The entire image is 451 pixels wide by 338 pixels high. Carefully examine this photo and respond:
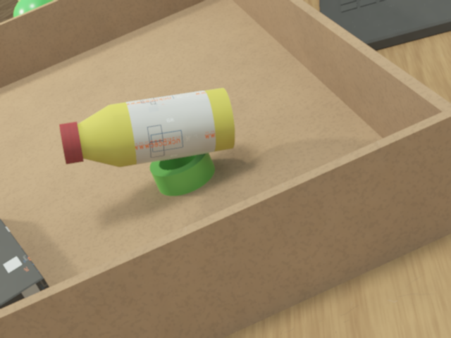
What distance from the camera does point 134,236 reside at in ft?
1.79

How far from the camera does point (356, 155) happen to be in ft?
1.32

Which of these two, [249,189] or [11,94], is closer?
[249,189]

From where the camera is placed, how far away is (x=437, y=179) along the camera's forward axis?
42.0 centimetres

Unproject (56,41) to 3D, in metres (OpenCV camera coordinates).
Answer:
(-0.209, -0.158, 0.928)

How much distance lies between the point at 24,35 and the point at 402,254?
0.63 m

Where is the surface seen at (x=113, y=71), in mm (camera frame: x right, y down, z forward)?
(-128, -111, 850)

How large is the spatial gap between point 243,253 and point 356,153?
8.2cm

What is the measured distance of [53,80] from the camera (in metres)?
0.89

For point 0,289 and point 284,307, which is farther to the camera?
point 0,289

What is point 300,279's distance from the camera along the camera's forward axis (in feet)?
1.40

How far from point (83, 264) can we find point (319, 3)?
404mm

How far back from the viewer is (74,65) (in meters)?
0.91

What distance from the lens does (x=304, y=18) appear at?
614mm

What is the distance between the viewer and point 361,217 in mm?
419

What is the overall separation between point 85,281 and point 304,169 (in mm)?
210

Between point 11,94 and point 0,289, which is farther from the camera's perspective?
point 11,94

